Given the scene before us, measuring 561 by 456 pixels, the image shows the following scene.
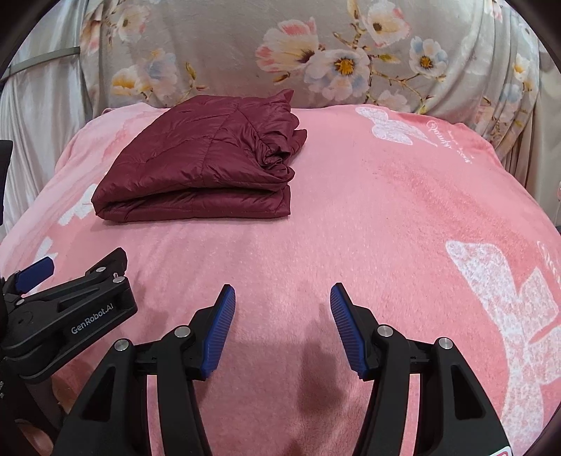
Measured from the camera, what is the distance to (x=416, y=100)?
1.773 feet

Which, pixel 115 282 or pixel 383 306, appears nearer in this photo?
pixel 115 282

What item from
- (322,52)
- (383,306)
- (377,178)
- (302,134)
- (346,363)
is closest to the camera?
(346,363)

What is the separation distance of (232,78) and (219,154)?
1.734 feet

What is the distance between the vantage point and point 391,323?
5.16 inches

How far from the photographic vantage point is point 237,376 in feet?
0.358

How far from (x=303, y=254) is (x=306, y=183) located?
4.62 inches

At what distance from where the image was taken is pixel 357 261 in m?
0.174

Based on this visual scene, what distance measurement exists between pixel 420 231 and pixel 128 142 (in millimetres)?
665

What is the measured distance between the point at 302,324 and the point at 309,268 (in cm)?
4.9

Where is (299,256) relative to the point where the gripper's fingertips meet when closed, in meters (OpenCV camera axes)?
(0.013, -0.020, 0.050)

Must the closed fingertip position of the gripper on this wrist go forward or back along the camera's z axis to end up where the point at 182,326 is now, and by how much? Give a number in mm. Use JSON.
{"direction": "back", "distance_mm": 52}

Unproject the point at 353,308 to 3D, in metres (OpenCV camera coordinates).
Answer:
(0.033, 0.033, 0.092)

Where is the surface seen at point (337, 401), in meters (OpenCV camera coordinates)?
(0.032, 0.095, 0.096)

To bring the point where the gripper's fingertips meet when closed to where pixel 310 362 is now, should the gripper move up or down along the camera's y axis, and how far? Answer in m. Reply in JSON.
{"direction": "down", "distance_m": 0.040}

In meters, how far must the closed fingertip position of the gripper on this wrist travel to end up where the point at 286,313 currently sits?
0.021

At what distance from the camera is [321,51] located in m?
0.444

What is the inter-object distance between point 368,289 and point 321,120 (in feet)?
1.497

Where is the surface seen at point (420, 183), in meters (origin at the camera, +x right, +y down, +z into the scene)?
(0.213, -0.081, 0.279)

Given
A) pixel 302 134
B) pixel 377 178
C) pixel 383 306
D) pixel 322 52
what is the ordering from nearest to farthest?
pixel 383 306 < pixel 377 178 < pixel 302 134 < pixel 322 52

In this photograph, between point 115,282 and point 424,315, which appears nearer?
point 115,282

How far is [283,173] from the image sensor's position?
198 millimetres

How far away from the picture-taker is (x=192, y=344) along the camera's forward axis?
0.233 feet

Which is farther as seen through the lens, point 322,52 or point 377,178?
point 322,52

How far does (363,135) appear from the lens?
423 mm

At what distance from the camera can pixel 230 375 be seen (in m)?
0.109

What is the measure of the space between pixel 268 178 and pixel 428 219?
188 millimetres
